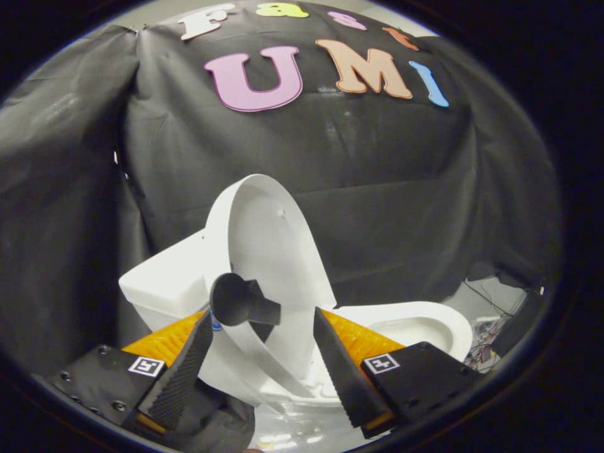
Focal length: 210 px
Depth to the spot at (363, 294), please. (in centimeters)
Somewhere near 79.6 cm.
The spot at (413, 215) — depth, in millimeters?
Maybe 757 mm.
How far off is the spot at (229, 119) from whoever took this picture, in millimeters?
It's about 538 mm away.
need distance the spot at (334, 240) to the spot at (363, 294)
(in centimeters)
Approximately 32.0 cm.
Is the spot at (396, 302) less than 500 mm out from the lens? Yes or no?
no
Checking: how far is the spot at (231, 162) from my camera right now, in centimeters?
The depth is 57.5 cm.
